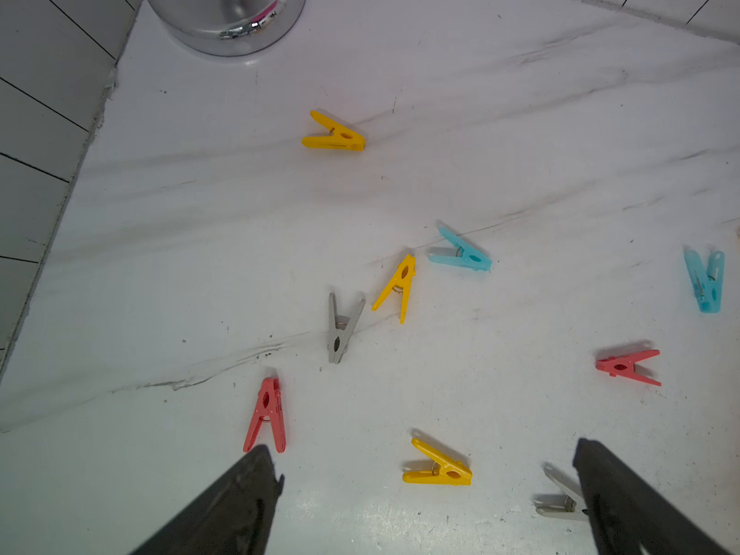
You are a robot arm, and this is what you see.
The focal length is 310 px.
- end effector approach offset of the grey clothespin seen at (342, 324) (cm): 16
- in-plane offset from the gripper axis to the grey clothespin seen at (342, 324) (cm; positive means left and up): [6, -7]
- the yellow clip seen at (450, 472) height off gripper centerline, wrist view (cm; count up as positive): -16
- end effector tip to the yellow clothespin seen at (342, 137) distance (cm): 26
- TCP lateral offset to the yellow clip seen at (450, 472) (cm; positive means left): -3
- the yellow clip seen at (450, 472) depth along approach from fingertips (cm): 10
